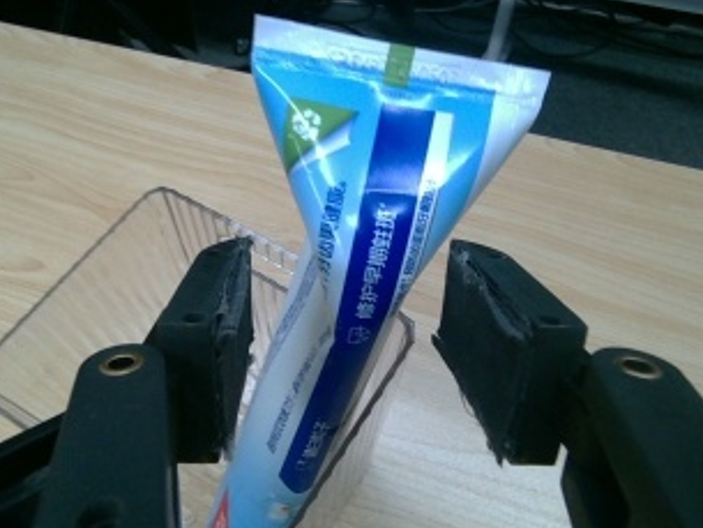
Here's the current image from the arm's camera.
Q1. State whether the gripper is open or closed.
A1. The gripper is open.

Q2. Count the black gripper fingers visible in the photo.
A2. There are two black gripper fingers.

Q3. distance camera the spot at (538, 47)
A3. 65.1 inches

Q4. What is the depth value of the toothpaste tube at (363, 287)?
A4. 4.1 inches

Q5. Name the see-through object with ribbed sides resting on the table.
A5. A clear plastic basket

